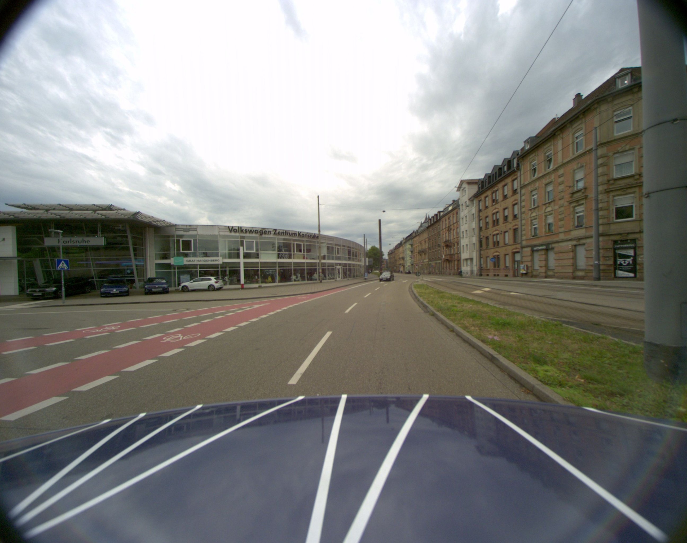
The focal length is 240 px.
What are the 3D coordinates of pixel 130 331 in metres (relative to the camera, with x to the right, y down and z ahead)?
(-7.37, 1.96, 8.31)

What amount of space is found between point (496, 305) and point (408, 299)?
444 cm

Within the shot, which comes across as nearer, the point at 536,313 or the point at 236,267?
the point at 536,313

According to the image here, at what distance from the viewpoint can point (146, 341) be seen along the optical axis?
22.3 ft

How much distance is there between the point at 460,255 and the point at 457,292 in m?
39.6

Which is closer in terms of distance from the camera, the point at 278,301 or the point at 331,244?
the point at 278,301

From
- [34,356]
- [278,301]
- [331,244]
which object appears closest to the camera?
[34,356]

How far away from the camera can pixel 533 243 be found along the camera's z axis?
95.8 feet

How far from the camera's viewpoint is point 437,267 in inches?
2715

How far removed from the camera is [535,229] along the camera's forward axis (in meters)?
29.2

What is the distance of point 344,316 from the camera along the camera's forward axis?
904 centimetres

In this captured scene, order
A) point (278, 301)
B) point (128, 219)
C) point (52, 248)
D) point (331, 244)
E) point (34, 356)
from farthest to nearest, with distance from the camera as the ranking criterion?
point (331, 244)
point (52, 248)
point (128, 219)
point (278, 301)
point (34, 356)

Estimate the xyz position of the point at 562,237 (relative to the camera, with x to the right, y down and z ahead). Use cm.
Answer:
(2228, -369, 2470)

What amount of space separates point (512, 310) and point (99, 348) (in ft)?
42.6

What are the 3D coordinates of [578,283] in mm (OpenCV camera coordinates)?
(19936, 777, 20588)

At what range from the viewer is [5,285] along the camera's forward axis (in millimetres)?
21408

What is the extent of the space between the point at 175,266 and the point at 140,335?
77.6 ft

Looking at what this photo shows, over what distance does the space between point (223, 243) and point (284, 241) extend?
25.1ft

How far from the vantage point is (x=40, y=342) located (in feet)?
23.5

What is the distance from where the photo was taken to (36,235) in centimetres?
2386

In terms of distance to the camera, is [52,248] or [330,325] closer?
[330,325]

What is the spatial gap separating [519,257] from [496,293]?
22.7 metres

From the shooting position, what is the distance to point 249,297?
19.4 metres
